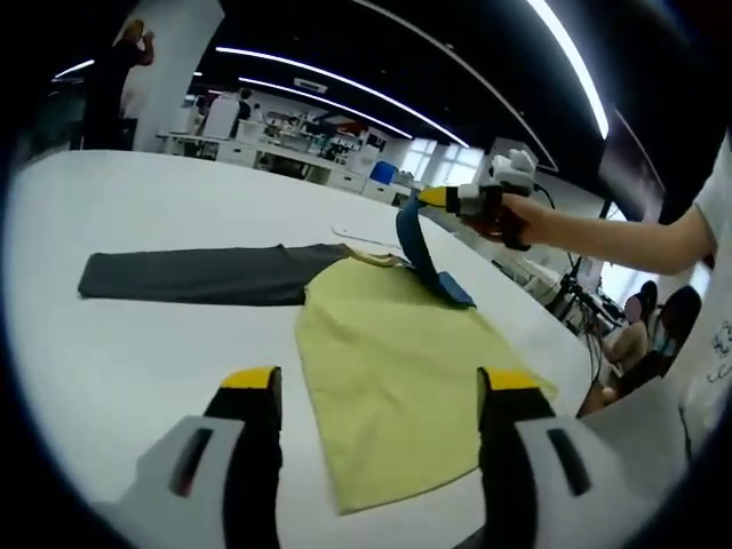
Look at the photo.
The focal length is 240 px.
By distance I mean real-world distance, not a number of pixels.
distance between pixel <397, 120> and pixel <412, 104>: 1.34 meters.
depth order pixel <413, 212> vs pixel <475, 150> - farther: Pixel <475, 150>.
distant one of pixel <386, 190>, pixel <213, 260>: Pixel <386, 190>.
